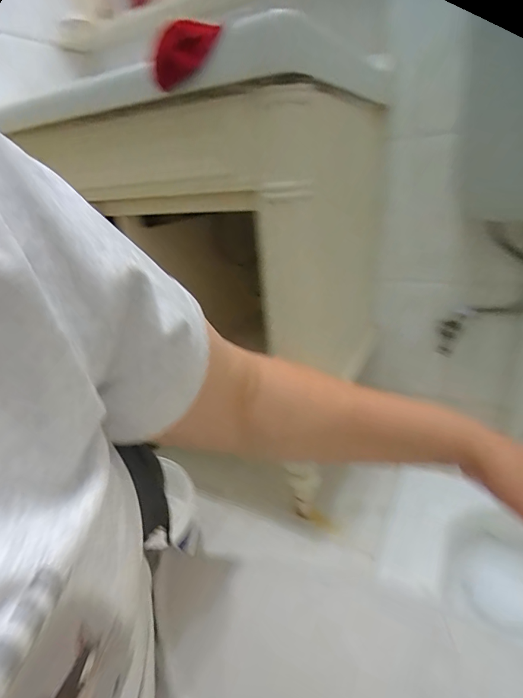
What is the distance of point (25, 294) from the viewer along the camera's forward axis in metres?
0.125

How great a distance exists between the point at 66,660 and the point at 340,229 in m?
0.785

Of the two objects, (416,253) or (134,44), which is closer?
(416,253)

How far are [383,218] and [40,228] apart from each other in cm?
65.8

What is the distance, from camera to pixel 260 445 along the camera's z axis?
32.2cm

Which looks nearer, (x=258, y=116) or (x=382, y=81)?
(x=258, y=116)

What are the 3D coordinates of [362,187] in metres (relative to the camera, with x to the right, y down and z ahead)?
(0.169, -0.271, 0.656)

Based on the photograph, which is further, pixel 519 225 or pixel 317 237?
pixel 317 237

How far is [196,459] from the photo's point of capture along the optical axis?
0.777 metres

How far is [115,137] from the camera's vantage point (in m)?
0.630

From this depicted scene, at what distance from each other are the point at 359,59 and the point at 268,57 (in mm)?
265

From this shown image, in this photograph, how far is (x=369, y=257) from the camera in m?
0.821

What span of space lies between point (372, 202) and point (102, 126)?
465 mm

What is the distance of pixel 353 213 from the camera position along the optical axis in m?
0.734

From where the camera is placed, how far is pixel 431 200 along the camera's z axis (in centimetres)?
61.5

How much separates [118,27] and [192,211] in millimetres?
621

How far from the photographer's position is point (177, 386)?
0.675 feet

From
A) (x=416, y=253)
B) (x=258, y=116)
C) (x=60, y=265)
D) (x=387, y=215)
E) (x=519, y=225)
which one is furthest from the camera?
(x=416, y=253)

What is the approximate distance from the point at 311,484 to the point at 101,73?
101.9 centimetres

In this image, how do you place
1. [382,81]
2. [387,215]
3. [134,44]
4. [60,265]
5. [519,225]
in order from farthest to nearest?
[134,44] → [387,215] → [519,225] → [382,81] → [60,265]

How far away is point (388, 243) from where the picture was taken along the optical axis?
0.766 metres

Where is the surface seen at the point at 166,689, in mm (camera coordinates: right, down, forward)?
(-51, 184, 211)

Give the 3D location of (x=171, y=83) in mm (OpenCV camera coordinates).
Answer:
(-105, -310, 457)
